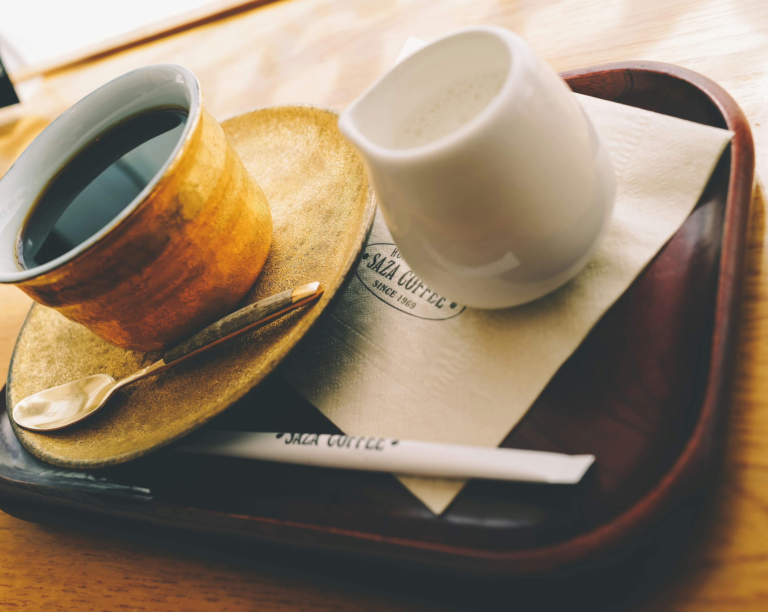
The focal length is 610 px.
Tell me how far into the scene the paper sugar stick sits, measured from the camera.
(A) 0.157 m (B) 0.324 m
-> (A)
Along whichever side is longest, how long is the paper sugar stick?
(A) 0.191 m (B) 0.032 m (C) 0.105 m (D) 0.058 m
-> (C)
